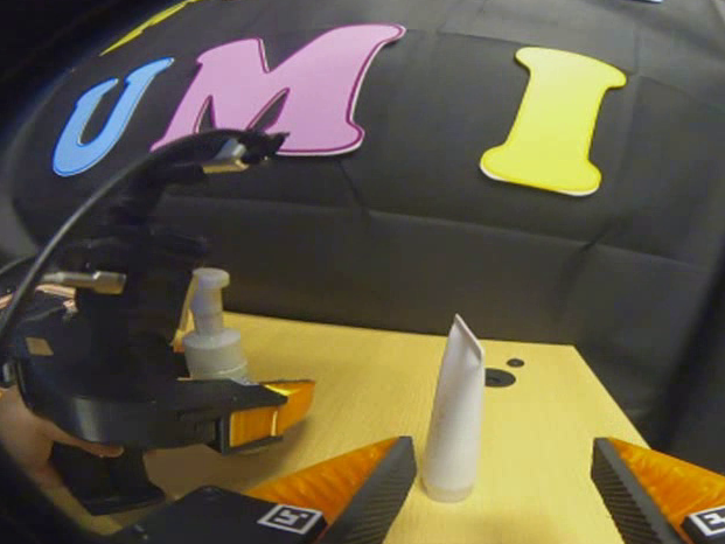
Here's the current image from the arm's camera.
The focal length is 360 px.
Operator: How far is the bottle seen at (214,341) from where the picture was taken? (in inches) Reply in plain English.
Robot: The bottle seen at (214,341) is at a depth of 8.8 inches.
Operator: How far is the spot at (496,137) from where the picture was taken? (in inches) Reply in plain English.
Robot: The spot at (496,137) is at a depth of 16.5 inches.
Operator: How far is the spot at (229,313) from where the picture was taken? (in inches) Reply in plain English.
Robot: The spot at (229,313) is at a depth of 22.9 inches.
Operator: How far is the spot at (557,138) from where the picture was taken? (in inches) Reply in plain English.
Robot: The spot at (557,138) is at a depth of 15.6 inches.
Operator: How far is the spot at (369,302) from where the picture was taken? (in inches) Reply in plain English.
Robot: The spot at (369,302) is at a depth of 20.9 inches.
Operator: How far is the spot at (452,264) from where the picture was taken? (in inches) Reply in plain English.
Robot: The spot at (452,264) is at a depth of 19.2 inches.
